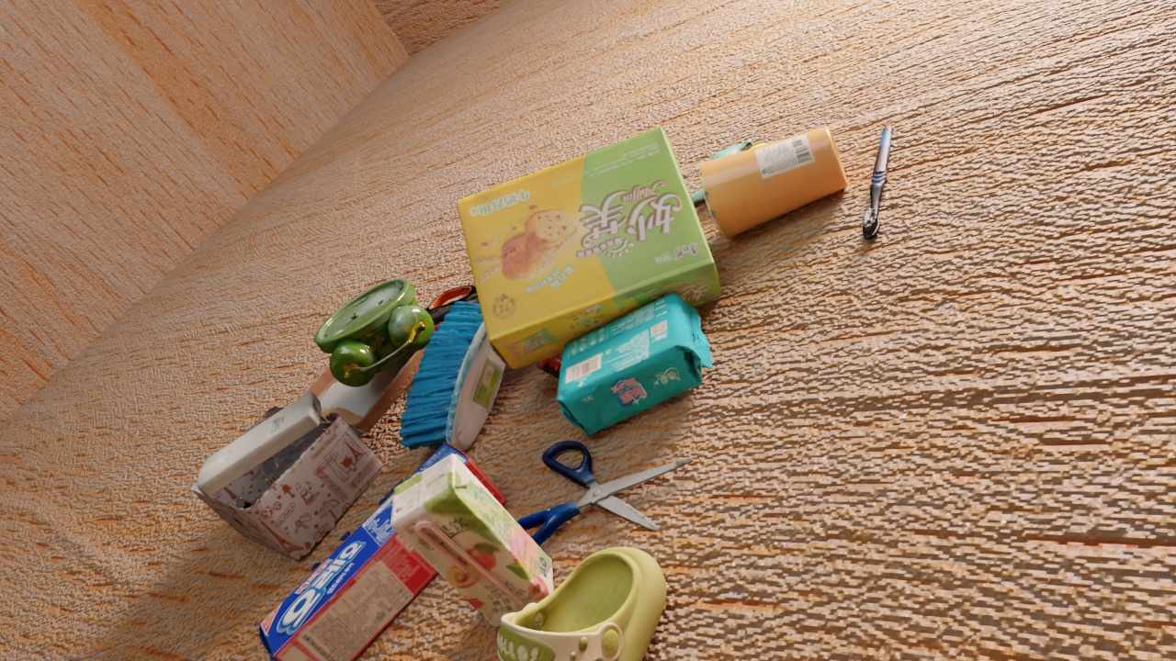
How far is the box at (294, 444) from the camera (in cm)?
90.7
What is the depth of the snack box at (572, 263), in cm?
77.0
